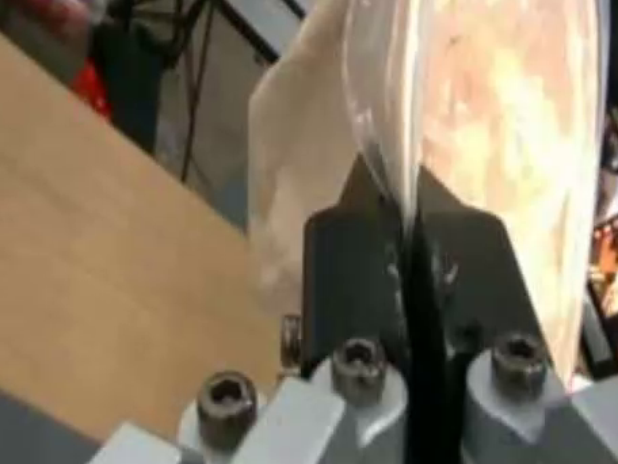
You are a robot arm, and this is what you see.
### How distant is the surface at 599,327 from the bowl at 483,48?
It comes to 162.6 cm.

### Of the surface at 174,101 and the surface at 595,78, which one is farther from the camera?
Probably the surface at 174,101.

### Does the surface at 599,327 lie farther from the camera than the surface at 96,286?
yes

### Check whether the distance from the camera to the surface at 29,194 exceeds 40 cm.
yes

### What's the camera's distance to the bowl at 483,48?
About 17.7 cm from the camera.

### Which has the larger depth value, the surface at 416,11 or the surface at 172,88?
It would be the surface at 172,88.

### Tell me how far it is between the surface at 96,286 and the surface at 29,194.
7.8 cm or so.

